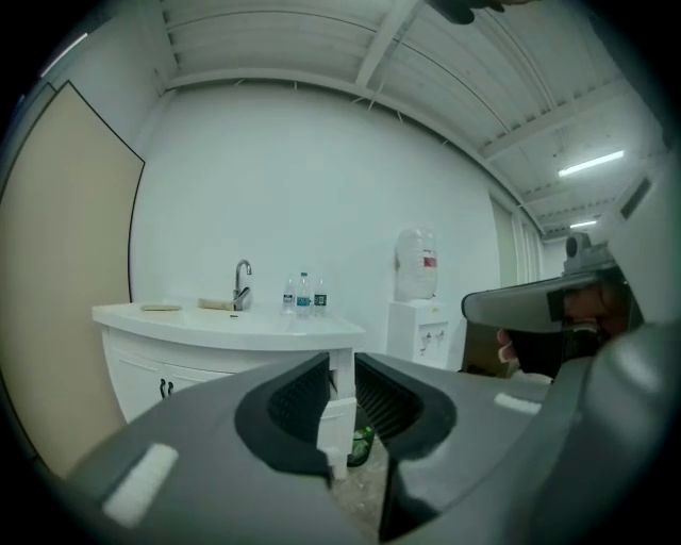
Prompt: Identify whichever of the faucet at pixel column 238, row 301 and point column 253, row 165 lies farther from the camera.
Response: point column 253, row 165

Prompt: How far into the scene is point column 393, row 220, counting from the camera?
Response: 1126 mm

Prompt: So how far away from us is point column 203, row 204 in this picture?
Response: 757 mm

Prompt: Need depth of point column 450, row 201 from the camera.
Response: 1370 mm

